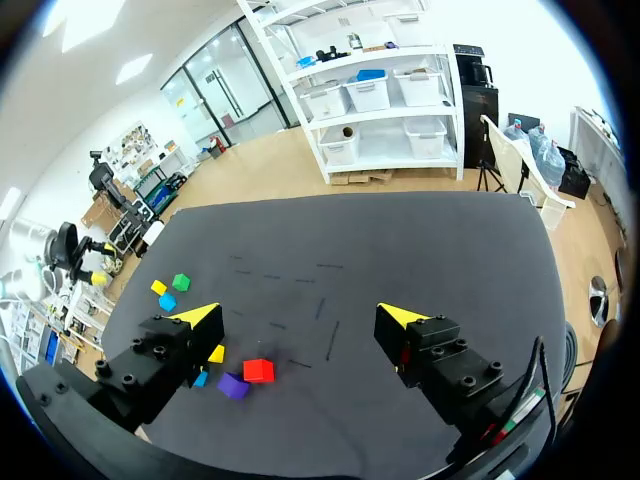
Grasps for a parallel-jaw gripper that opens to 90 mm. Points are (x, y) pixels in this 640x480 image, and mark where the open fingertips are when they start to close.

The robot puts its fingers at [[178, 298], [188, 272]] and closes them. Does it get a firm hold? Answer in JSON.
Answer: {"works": true}

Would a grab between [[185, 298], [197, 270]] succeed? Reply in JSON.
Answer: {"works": false, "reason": "misses"}

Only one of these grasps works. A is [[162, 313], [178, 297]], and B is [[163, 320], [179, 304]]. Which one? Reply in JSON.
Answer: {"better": "A", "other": "misses"}

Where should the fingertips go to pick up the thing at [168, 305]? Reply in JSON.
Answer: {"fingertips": [[168, 314], [173, 293]]}

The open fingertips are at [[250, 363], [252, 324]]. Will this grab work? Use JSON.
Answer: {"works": false, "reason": "finger_hits_object"}

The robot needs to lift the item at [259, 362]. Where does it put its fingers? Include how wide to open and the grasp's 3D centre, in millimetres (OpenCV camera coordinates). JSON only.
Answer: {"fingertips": [[261, 393], [265, 351]], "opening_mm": 66, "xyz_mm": [-60, 197, 246]}

